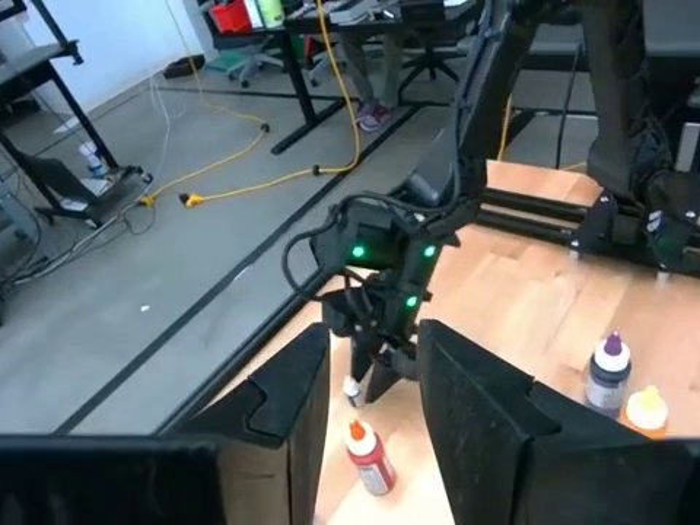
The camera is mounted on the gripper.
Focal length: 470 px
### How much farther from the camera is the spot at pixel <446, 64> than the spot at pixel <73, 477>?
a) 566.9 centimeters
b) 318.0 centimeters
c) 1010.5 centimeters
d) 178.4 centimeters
b

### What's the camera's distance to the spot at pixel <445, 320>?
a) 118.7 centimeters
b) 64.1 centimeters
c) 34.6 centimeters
b

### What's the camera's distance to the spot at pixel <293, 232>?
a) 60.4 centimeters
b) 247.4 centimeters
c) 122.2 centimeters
b

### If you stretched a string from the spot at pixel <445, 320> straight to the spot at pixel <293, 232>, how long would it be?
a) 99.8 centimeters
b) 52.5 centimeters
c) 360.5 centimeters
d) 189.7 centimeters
d

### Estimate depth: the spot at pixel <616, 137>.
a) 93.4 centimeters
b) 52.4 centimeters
b

